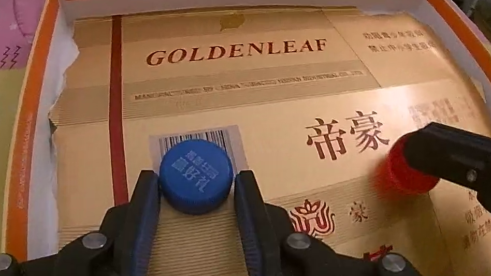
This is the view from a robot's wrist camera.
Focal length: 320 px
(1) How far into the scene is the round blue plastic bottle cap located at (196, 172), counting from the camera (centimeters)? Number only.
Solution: 11.8
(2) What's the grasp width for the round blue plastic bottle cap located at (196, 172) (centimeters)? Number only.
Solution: 2.9
